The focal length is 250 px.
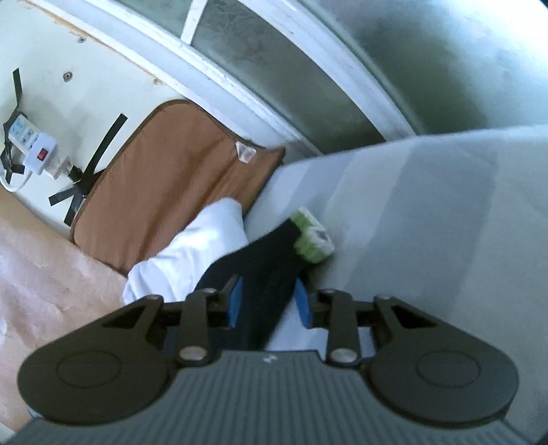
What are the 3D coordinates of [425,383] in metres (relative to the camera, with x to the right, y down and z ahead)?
(0.036, 0.038, 0.044)

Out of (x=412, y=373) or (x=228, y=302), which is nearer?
(x=412, y=373)

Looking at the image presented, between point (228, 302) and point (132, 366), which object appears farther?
point (228, 302)

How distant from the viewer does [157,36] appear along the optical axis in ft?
0.758

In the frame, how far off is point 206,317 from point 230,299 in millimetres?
21

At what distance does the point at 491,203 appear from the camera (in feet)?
0.317

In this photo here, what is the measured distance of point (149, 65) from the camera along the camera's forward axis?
24.1cm

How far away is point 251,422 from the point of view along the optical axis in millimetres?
39

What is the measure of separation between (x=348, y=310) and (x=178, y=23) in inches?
14.10

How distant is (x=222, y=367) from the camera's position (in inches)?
2.12

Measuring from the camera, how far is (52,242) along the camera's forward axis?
292 millimetres

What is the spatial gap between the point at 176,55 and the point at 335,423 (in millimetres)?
351

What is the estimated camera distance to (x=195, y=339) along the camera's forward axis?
63 millimetres

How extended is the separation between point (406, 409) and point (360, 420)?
0.035 ft

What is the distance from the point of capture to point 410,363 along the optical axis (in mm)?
51

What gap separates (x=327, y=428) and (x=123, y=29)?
402 mm

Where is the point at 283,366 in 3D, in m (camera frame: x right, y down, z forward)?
(0.003, 0.035, 0.055)

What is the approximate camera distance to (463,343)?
53mm

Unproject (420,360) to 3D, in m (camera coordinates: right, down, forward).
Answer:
(0.039, 0.036, 0.051)

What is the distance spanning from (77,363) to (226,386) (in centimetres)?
4.0

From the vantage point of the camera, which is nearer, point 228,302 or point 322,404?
point 322,404
